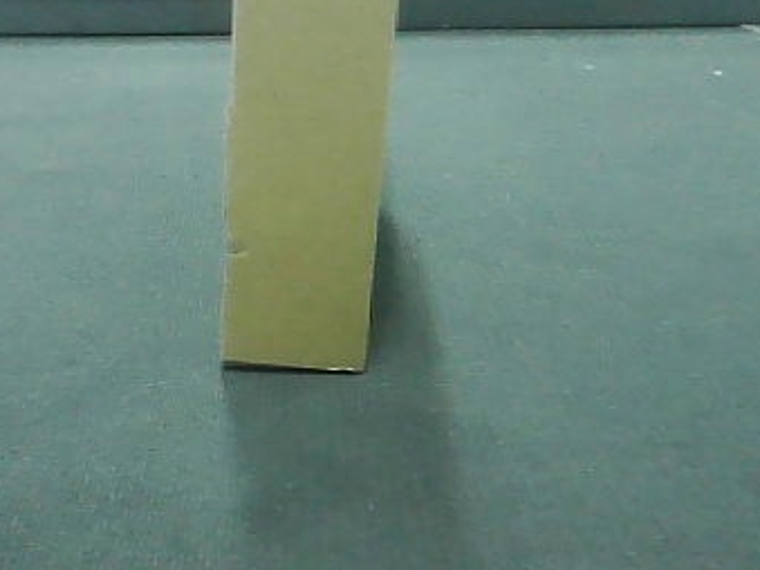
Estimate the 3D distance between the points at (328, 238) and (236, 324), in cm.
4.7
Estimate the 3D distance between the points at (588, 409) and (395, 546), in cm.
11.0
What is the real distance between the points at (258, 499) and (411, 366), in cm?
10.8
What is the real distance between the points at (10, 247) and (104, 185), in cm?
11.7
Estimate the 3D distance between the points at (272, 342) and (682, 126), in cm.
48.1
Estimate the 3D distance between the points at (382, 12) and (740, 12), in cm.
81.8
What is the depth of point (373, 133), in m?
0.370
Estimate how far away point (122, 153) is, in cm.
73.9
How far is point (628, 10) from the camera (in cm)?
105.4
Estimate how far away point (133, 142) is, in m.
0.764
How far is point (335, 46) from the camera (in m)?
0.362
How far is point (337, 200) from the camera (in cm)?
38.2
